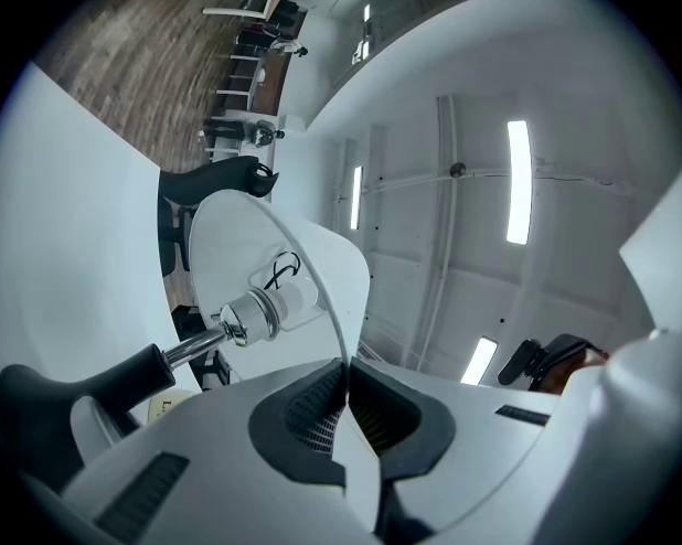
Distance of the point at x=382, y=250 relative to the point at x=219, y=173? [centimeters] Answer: 311
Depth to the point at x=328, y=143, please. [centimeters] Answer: 369
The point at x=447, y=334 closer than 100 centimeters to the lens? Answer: no
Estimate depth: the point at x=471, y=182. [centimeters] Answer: 186
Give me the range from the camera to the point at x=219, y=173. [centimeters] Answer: 60
